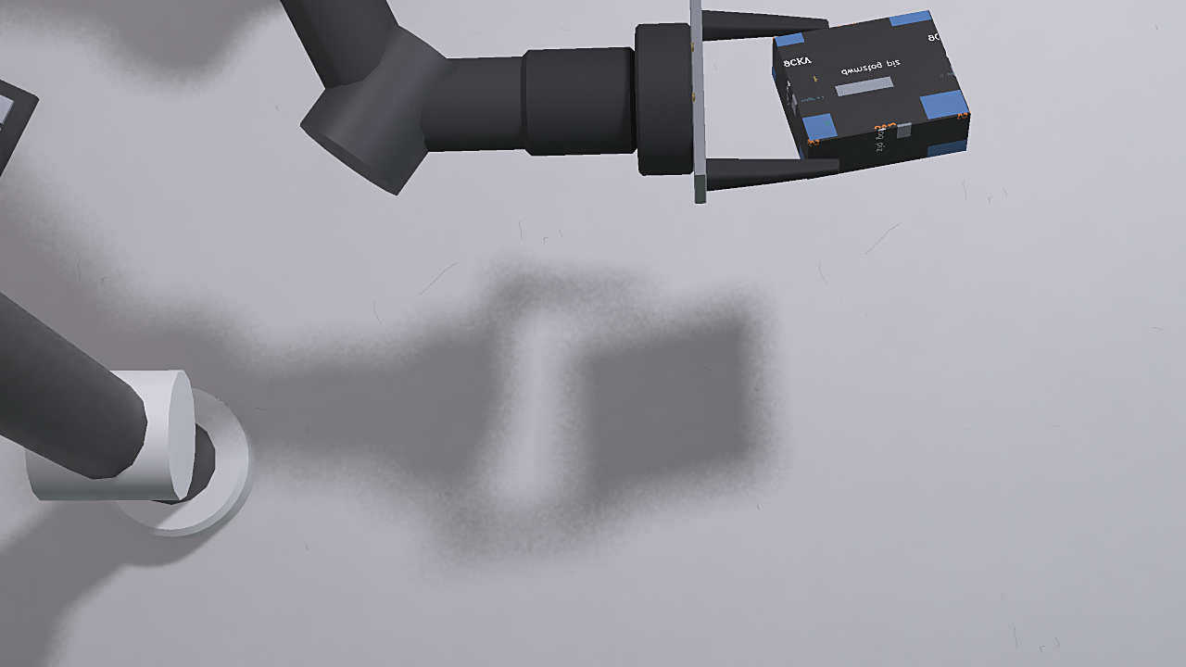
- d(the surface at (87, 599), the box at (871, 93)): 59 cm.
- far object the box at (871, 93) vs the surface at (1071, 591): The surface at (1071, 591).
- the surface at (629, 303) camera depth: 140 cm.
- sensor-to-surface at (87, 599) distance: 138 cm.
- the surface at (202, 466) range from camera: 132 cm.
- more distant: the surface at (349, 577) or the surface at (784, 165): The surface at (349, 577).
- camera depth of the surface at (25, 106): 142 cm.
